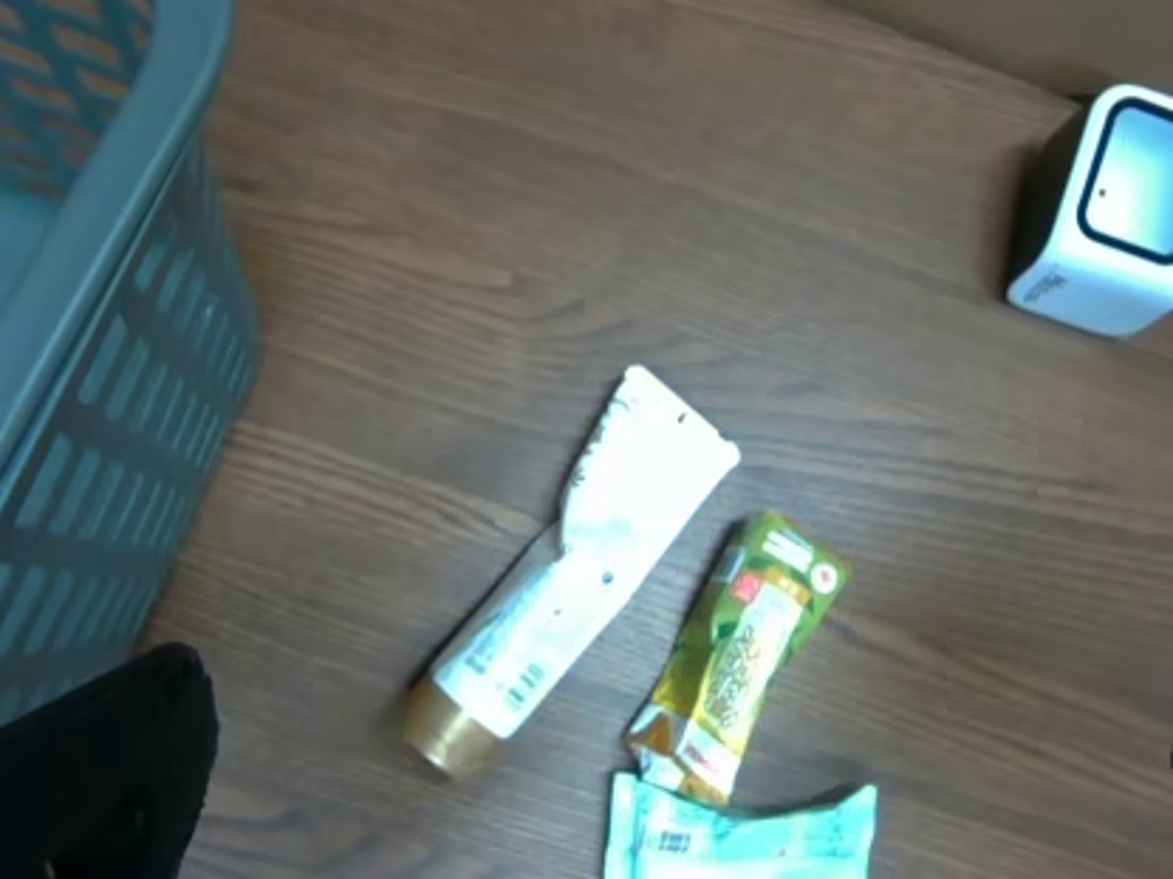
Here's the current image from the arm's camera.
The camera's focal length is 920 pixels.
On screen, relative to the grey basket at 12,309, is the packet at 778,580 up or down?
down
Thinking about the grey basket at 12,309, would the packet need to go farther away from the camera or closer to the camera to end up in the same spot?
closer
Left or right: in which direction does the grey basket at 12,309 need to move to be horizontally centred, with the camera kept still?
right
